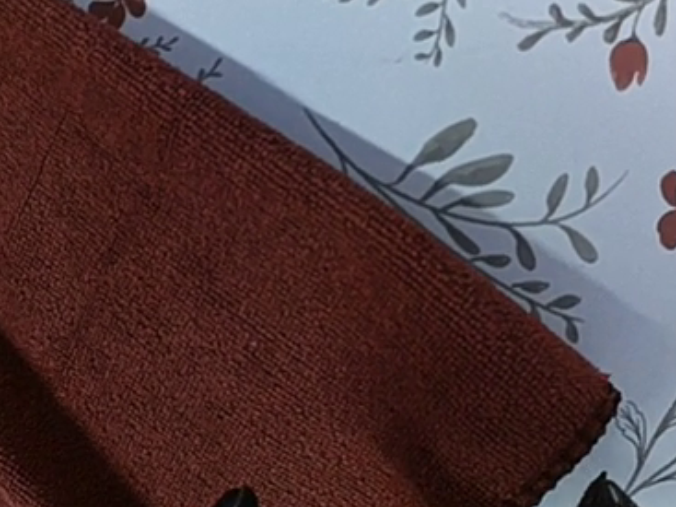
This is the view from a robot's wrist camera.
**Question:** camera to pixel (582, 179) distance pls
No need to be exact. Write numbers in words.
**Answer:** eleven centimetres

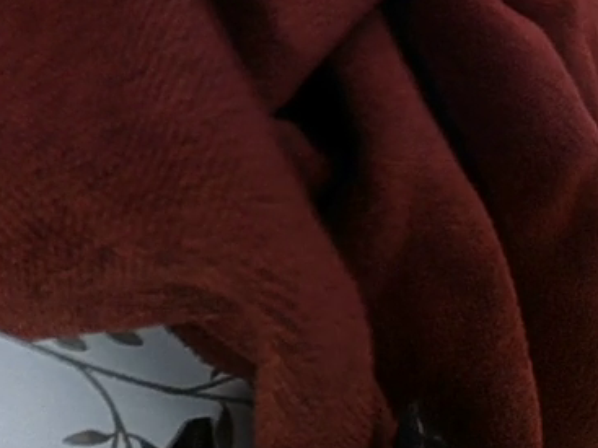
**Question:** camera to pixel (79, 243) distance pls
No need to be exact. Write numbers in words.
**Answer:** six centimetres

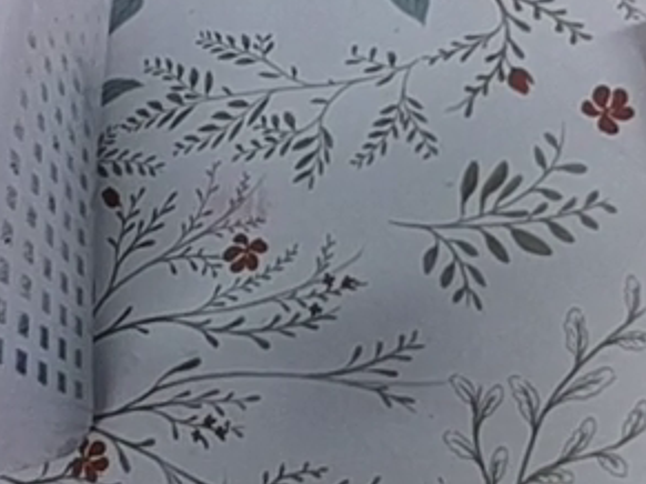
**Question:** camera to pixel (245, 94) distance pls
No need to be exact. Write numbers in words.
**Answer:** twenty-seven centimetres

